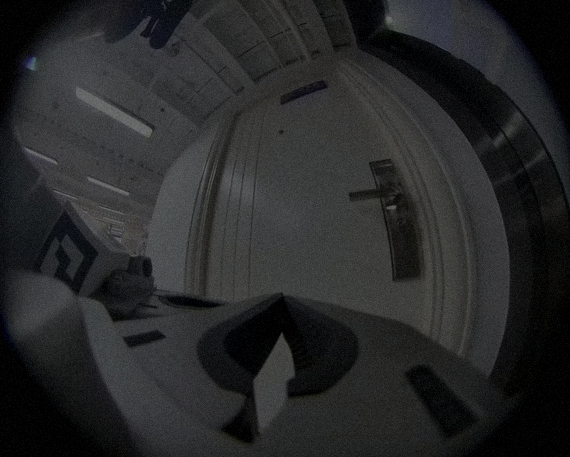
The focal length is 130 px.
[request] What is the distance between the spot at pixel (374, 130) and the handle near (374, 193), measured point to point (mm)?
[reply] About 298 mm.
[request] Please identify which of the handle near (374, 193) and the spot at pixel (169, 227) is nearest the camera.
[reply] The handle near (374, 193).
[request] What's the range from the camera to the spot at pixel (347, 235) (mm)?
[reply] About 335 mm.
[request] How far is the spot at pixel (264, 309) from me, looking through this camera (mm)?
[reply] About 92 mm.
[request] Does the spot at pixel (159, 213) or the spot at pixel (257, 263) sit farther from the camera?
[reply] The spot at pixel (159, 213).
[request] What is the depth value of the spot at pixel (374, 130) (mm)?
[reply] About 354 mm.
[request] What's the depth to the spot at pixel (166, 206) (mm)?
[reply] About 1003 mm.
